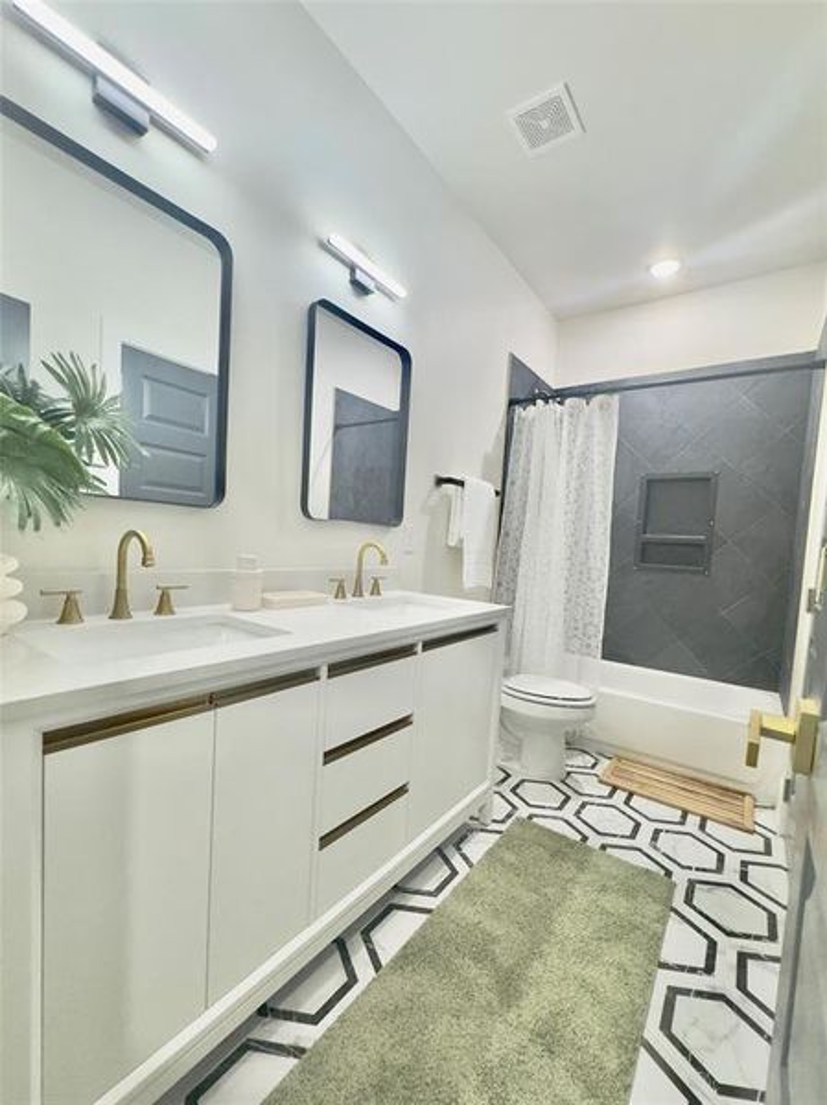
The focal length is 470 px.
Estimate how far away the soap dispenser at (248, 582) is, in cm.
130.6
